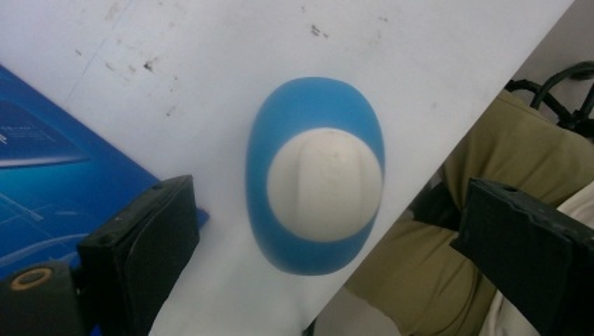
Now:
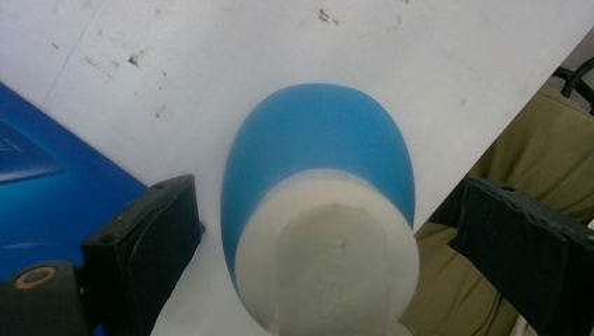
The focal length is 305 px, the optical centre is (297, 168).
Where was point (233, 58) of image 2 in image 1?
[236, 65]
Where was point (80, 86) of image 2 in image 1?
[99, 87]
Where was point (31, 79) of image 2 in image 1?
[55, 81]
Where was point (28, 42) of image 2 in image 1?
[54, 49]
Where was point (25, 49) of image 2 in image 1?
[52, 55]
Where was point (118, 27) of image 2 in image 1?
[135, 36]
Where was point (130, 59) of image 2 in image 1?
[146, 65]
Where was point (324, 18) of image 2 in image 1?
[315, 33]
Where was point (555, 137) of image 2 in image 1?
[519, 140]
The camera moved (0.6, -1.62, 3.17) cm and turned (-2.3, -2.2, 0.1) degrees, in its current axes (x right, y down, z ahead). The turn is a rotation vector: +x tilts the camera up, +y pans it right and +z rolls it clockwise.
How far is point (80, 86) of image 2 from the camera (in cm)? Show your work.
Match in image 1: (99, 87)
Lens distortion: small
Without the rotation = (99, 87) rotated by (2.3, 2.2, -0.1) degrees = (113, 76)
Parallax in x = 113 - 80 = 33 px
Pixels from centre = 113 - 297 = -184 px
Depth = (focal length × move right - pixels from centre × move ahead) / parallax = (305 × 0.6 - (-184) × 3.17) / 33 = (183 - (-583.28)) / 33 = 766.28 / 33 = 23.2 cm
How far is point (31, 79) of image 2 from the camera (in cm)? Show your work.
Match in image 1: (55, 81)
Lens distortion: small
Without the rotation = (55, 81) rotated by (2.3, 2.2, -0.1) degrees = (71, 71)
Parallax in x = 71 - 31 = 40 px
Pixels from centre = 71 - 297 = -226 px
Depth = (focal length × move right - pixels from centre × move ahead) / parallax = (305 × 0.6 - (-226) × 3.17) / 40 = (183 - (-716.42)) / 40 = 899.42 / 40 = 22.5 cm
